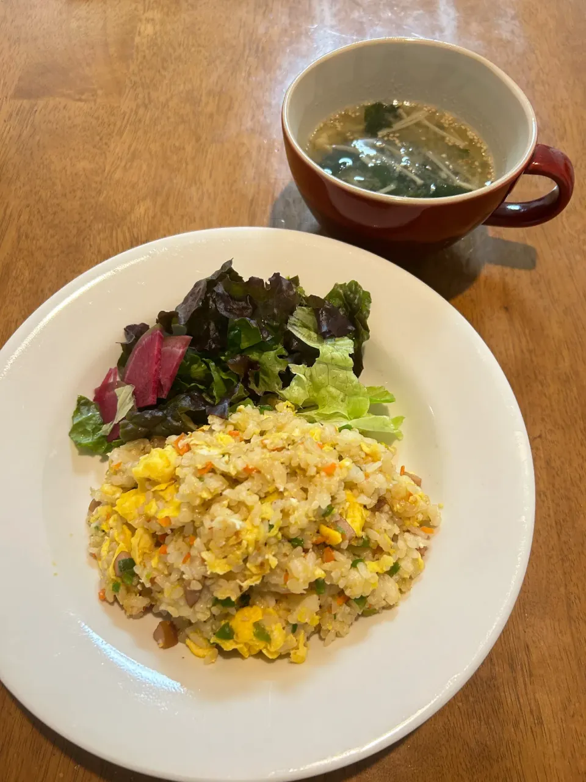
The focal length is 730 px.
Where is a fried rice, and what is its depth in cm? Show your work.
Position in the image: (259, 531)
Edge pixels: (91, 540), (437, 525)
Size in the image = √((437 - 91)² + (540 - 525)²) = 346 px
Physical size ≈ 14.5 cm
Distance = focal length × physical size / size in the image = 730 × 14.5 / 346 = 30.6 cm
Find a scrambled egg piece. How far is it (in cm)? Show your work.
Position in the image: (254, 633)
Edge pixels: (215, 636), (286, 633)
Size in the image = √((286 - 215)² + (636 - 633)²) = 71 px
Physical size ≈ 2.9 cm
Distance = focal length × physical size / size in the image = 730 × 2.9 / 71 = 29.8 cm
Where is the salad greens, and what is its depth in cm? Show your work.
Position in the image: (238, 362)
Edge pixels: (79, 397), (367, 336)
Size in the image = √((367 - 79)² + (397 - 336)²) = 294 px
Physical size ≈ 14.3 cm
Distance = focal length × physical size / size in the image = 730 × 14.3 / 294 = 35.5 cm
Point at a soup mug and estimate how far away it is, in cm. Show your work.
Position in the image: (445, 92)
Edge pixels: (284, 109), (572, 179)
Size in the image = √((572 - 284)² + (179 - 109)²) = 296 px
Physical size ≈ 15.3 cm
Distance = focal length × physical size / size in the image = 730 × 15.3 / 296 = 37.7 cm
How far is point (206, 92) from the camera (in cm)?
49.7
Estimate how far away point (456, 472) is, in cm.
32.4
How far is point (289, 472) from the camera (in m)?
0.312
